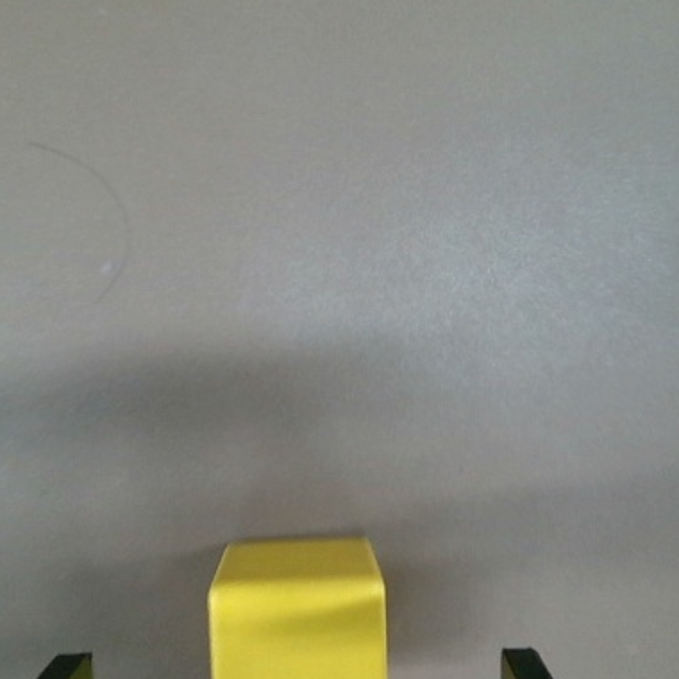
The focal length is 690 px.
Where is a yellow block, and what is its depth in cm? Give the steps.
Pixel: (297, 606)
Opposite edges: (212, 647), (385, 641)
Apparent size = √((385 - 212)² + (647 - 641)²) = 173 px
Actual size ≈ 4.8 cm
Distance from the camera = focal length × actual size / apparent size = 690 × 4.8 / 173 = 19.1 cm
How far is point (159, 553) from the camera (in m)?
0.241
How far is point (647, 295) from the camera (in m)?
0.234
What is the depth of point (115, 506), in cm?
24.0
